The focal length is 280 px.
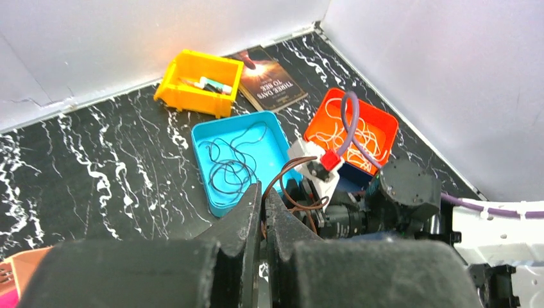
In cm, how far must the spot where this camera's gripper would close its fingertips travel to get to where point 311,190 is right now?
20.0

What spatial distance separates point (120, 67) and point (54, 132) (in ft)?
0.628

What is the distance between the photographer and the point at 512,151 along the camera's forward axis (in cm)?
59.9

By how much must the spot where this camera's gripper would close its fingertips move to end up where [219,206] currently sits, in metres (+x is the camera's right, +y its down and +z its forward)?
(-0.082, 0.072, 0.345)

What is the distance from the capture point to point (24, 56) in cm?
49.2

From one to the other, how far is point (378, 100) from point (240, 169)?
0.443 meters

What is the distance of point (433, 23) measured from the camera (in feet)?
2.054

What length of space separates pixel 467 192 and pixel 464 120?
174mm

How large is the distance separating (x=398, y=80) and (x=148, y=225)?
715 millimetres

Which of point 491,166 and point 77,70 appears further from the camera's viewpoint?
point 491,166

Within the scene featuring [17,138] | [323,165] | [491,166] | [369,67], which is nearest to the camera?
[323,165]

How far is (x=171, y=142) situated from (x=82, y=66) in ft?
0.771

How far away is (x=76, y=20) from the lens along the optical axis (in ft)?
1.622

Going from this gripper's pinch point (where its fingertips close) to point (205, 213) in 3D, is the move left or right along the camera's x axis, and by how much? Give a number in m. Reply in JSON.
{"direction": "left", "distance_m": 0.115}

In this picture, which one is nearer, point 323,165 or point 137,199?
point 323,165

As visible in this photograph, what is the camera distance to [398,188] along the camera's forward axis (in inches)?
11.54

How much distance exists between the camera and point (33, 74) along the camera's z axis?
0.525 meters

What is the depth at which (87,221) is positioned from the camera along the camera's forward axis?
491 mm

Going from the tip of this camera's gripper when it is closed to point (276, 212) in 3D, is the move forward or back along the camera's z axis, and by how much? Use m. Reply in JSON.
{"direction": "back", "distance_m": 0.048}

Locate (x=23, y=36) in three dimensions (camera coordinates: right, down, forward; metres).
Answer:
(-0.416, -0.206, 0.469)

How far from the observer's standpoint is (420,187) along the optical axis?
0.973ft

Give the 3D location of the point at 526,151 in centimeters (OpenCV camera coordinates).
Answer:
(54.7, -1.2, 57.7)

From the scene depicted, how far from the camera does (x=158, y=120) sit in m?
0.616

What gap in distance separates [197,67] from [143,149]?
0.765 feet

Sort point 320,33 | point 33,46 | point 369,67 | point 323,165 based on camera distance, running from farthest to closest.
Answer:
point 320,33 → point 369,67 → point 33,46 → point 323,165

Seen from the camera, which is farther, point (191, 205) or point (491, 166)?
point (491, 166)

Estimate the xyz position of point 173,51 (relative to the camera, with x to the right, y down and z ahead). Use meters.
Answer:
(-0.225, -0.252, 0.663)
